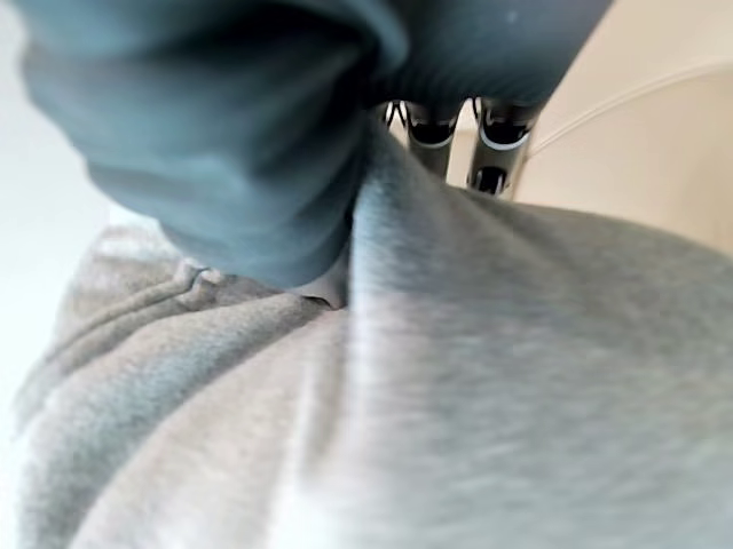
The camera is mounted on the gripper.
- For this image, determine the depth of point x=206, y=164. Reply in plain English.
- Somewhere near 45 millimetres.
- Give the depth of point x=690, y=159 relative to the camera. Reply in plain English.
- Point x=690, y=159 sits about 352 millimetres away.
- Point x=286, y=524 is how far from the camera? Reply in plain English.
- About 62 millimetres.
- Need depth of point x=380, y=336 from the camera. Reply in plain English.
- That's 62 millimetres.
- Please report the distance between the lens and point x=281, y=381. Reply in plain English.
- About 75 millimetres from the camera.
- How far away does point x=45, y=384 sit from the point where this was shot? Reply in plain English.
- Its depth is about 98 millimetres.
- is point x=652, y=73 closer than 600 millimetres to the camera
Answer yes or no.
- yes
